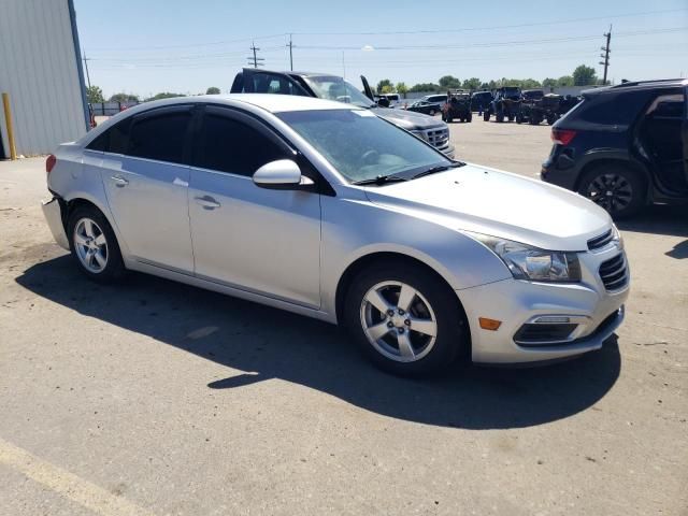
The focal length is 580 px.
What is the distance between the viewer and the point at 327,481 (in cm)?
261

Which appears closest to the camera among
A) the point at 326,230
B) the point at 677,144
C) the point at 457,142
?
the point at 326,230

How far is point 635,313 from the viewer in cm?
448

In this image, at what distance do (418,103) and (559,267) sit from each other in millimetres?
37809

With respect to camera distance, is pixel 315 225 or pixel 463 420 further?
pixel 315 225

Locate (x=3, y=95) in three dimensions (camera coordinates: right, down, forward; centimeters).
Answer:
(-813, -389, 1380)

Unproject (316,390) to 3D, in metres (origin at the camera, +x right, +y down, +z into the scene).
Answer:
(-0.16, 0.78, 3.40)

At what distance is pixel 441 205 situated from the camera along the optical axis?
3.42m

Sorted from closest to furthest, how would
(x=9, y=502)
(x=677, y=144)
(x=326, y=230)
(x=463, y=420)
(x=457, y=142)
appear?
(x=9, y=502)
(x=463, y=420)
(x=326, y=230)
(x=677, y=144)
(x=457, y=142)

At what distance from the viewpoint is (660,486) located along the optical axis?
101 inches

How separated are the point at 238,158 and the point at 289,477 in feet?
7.56

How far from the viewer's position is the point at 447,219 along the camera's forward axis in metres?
3.31

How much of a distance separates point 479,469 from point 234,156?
8.63ft

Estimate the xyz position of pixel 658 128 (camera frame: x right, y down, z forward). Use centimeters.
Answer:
(400, -165, 734)

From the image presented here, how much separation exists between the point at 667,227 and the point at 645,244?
1046 millimetres

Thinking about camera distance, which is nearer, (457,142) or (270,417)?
(270,417)

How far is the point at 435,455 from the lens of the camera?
9.16 feet

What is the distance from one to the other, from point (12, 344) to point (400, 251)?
9.18 feet

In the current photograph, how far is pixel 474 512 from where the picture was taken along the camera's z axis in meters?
2.41

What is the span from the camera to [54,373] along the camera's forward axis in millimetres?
3604

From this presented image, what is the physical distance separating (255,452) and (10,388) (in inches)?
65.8

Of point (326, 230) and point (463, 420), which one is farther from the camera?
point (326, 230)

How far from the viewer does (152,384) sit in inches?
136
